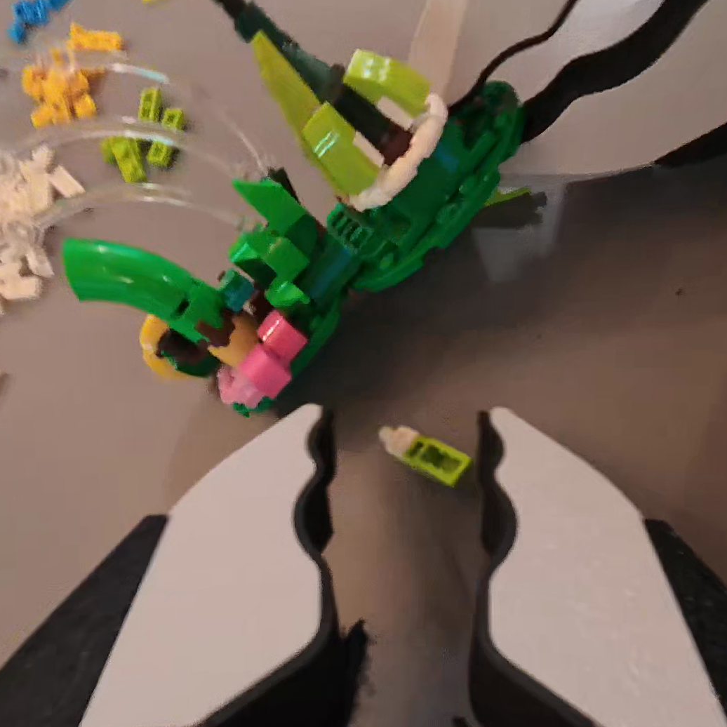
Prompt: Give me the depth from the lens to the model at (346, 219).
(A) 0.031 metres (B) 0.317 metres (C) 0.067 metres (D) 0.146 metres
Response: (D)

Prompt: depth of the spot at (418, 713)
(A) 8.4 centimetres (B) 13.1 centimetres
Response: (B)

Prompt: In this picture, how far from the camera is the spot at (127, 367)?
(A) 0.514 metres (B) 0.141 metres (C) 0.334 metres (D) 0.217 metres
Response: (D)

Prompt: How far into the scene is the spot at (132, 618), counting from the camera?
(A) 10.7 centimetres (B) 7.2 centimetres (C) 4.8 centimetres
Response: (B)

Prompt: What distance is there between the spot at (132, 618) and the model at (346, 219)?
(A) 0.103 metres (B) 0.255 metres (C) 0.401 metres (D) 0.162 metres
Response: (A)

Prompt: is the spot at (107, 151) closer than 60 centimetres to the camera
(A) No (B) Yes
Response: (B)

